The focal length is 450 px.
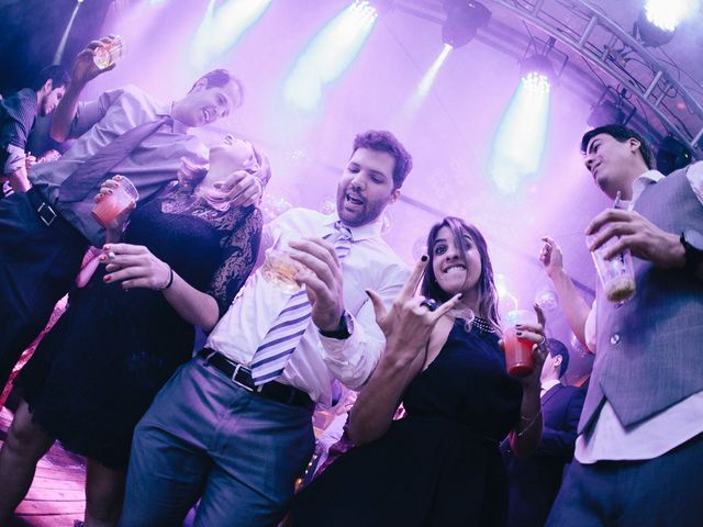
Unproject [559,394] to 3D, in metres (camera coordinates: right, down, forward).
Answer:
(1.44, 0.91, 3.13)

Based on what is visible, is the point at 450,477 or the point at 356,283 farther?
the point at 356,283

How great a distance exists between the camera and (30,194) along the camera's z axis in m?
2.10

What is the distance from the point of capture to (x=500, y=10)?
6.78 m

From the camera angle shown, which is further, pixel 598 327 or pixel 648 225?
pixel 598 327

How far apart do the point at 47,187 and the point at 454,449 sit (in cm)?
204

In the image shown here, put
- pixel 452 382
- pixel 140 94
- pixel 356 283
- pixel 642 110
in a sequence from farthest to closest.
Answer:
pixel 642 110 → pixel 140 94 → pixel 356 283 → pixel 452 382

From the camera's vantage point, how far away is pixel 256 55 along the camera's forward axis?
6957mm

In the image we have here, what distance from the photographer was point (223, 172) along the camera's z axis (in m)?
2.05

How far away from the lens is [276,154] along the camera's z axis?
7203 mm

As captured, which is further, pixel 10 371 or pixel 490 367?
pixel 10 371

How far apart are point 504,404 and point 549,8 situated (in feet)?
23.1

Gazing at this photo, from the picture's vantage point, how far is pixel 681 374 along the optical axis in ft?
3.82

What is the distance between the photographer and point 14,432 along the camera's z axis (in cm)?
180

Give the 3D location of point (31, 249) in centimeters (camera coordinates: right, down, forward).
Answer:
(-142, -6, 200)

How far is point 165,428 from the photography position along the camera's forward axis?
1589 millimetres

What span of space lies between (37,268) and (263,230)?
100cm

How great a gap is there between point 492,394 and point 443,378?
18cm

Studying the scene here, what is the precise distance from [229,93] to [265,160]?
0.69m

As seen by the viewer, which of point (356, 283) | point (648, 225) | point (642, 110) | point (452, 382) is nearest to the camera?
point (648, 225)

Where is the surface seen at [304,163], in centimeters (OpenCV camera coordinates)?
(-76, -163, 734)

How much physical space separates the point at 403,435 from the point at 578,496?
0.53m

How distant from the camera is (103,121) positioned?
2371 mm
